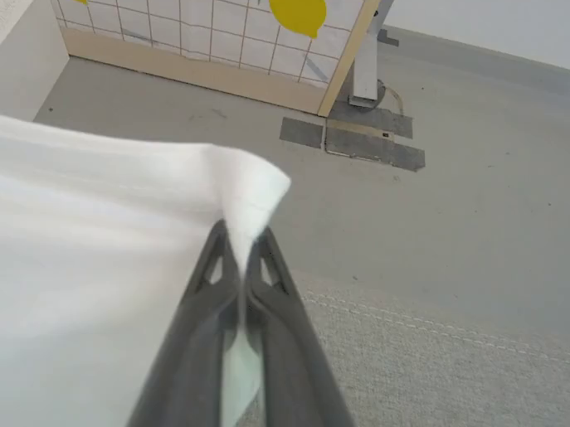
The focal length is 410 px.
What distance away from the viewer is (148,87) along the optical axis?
2.241 feet

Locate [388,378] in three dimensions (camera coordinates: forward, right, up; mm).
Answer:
(204, 48, -77)

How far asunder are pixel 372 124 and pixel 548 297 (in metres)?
0.367

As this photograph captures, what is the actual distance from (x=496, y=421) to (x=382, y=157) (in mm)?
538

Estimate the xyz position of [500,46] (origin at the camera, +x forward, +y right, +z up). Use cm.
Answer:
(76.0, 37.9, 29.6)

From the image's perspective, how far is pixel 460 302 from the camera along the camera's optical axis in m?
0.614

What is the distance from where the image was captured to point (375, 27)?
72.0 cm

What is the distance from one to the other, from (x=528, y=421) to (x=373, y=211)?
1.505 feet

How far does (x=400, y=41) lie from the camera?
76.7 cm

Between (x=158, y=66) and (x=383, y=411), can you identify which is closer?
(x=383, y=411)

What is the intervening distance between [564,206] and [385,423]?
691mm

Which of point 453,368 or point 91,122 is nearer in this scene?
point 453,368

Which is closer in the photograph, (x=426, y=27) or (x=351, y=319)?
(x=351, y=319)

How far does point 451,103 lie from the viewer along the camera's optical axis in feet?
2.612

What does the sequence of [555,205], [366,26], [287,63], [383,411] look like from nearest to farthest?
1. [383,411]
2. [366,26]
3. [287,63]
4. [555,205]

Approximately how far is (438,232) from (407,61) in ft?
1.152

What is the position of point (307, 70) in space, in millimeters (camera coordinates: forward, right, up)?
(631, 35, 220)

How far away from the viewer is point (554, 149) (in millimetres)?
792

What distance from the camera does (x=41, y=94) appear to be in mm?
617

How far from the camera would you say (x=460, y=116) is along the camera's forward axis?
0.786 meters

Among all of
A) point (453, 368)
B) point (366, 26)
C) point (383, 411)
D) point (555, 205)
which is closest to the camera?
point (383, 411)

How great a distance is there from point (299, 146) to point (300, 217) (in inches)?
5.18

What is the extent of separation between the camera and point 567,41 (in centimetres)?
73.3
